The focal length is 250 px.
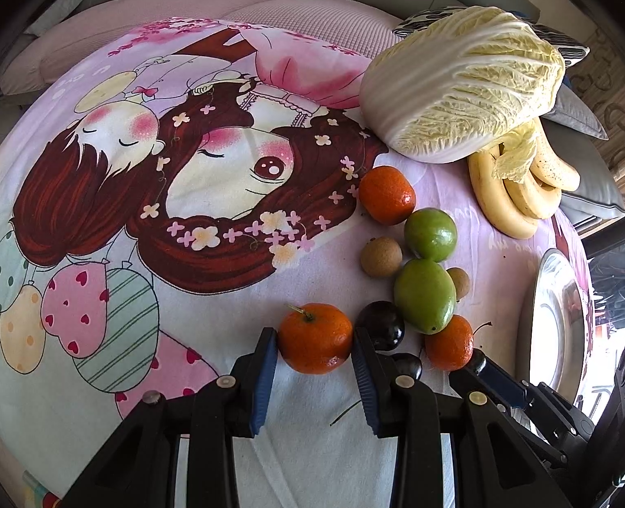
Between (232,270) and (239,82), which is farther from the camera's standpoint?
(239,82)

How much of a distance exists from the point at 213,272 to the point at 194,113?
0.416ft

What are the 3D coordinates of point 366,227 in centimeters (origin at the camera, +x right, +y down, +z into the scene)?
(3.7, -1.8, 16.7)

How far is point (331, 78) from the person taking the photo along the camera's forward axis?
0.224m

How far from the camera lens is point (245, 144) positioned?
16.1cm

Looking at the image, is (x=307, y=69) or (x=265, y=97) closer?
(x=265, y=97)

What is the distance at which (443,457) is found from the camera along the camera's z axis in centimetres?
12.0

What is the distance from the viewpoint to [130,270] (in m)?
0.117

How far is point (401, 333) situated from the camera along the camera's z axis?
0.130 meters

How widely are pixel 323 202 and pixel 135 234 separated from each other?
0.123 meters

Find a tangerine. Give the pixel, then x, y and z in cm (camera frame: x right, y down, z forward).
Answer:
(315, 338), at (0.1, 3.8, 10.8)

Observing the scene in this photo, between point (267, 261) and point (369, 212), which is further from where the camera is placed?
point (369, 212)

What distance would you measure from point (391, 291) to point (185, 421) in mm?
136

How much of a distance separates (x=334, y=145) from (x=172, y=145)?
121mm

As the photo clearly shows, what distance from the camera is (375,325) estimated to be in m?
0.130

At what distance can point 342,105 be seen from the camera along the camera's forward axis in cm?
21.4

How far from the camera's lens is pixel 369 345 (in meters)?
0.101

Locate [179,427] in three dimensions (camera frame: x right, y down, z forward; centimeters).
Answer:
(-4.3, 5.5, 5.8)
